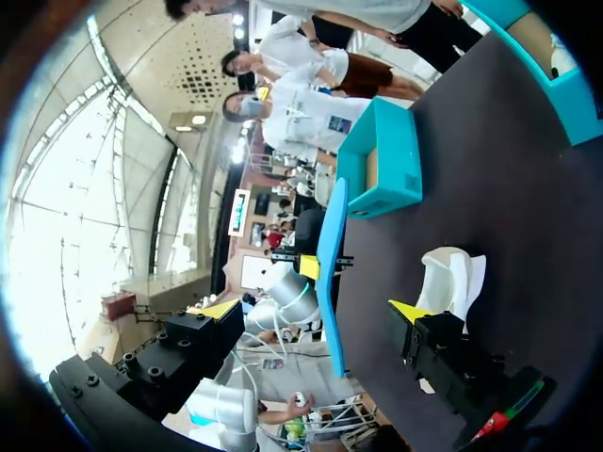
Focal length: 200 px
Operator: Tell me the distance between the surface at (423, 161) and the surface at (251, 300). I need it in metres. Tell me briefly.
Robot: Around 3.22 m.
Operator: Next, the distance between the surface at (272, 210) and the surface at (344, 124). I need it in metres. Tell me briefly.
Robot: roughly 6.64 m
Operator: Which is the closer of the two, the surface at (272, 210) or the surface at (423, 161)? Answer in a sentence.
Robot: The surface at (423, 161) is in front.
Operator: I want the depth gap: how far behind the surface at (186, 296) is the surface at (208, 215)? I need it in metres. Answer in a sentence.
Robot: The surface at (208, 215) is 1.11 m farther back.
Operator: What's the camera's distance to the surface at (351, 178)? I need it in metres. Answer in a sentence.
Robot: The surface at (351, 178) sits about 0.81 m away.
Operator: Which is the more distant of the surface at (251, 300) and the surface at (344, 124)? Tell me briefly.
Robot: The surface at (251, 300).
